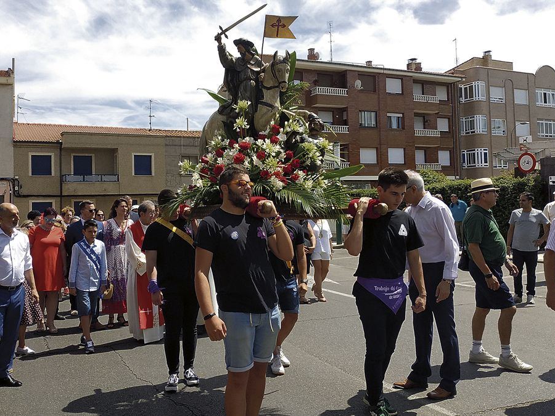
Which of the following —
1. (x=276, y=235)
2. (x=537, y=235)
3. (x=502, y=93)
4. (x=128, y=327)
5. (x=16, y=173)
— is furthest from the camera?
(x=502, y=93)

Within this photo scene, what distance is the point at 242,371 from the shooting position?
11.4 ft

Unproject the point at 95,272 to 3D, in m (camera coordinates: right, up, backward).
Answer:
(-2.51, -0.89, -7.09)

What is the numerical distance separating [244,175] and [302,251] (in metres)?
1.94

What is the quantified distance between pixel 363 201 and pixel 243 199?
1.02 metres

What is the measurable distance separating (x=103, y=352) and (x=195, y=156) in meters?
30.9

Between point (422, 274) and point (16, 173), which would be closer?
point (422, 274)

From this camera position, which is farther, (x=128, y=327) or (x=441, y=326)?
(x=128, y=327)

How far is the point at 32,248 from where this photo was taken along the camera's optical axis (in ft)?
25.7

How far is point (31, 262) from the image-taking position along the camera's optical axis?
573cm

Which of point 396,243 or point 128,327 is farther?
point 128,327

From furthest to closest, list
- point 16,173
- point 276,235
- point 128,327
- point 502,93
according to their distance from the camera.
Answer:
point 502,93 > point 16,173 > point 128,327 > point 276,235

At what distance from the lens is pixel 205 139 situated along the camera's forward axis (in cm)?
602

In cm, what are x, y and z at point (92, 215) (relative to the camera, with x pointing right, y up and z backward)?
(-296, -12, -824)

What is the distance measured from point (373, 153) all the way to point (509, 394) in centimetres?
3578

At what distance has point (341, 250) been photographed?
20.6 meters

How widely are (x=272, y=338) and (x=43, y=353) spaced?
424 centimetres

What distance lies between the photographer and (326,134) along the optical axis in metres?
6.12

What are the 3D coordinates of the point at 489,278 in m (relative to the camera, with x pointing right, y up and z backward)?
(2.16, -0.72, -5.37)

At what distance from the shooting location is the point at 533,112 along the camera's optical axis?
4558 centimetres

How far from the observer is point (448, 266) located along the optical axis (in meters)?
4.74

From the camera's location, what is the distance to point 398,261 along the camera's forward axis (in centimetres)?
426

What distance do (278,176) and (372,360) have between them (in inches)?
66.7
